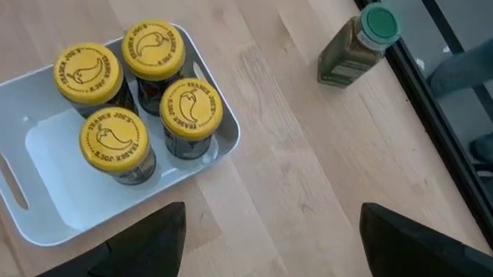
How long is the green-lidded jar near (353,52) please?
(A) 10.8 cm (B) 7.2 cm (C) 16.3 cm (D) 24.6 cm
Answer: (A) 10.8 cm
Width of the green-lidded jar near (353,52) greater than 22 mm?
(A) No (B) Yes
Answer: (B) Yes
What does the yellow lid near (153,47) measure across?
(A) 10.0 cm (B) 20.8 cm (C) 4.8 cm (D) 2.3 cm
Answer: (C) 4.8 cm
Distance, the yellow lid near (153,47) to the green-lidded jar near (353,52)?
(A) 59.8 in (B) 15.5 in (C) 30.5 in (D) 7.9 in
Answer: (D) 7.9 in
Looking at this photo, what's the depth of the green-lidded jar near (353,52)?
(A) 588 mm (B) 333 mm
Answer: (B) 333 mm
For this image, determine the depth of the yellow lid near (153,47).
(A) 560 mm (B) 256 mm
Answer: (B) 256 mm
